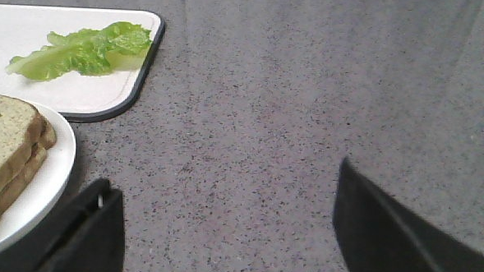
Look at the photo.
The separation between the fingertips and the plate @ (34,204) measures 25.0 cm.
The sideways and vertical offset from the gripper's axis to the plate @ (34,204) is 14.6 cm to the left and 11.9 cm down.
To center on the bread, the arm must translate left.
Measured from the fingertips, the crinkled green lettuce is 39.3 cm away.
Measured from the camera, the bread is 32.5 cm away.
